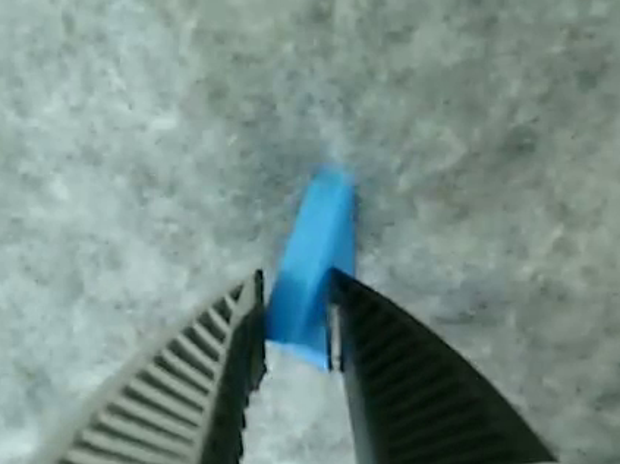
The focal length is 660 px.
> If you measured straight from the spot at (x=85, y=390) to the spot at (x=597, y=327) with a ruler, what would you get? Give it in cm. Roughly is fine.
approximately 10 centimetres
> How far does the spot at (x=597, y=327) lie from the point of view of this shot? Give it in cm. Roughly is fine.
approximately 13 centimetres
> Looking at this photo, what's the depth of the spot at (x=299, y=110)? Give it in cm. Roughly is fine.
approximately 11 centimetres
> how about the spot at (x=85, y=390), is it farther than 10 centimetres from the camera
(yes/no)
yes
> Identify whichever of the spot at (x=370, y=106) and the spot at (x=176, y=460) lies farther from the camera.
the spot at (x=370, y=106)
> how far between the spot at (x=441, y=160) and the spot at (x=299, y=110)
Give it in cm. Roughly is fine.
approximately 3 centimetres
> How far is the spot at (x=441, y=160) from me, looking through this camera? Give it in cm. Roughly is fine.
approximately 11 centimetres
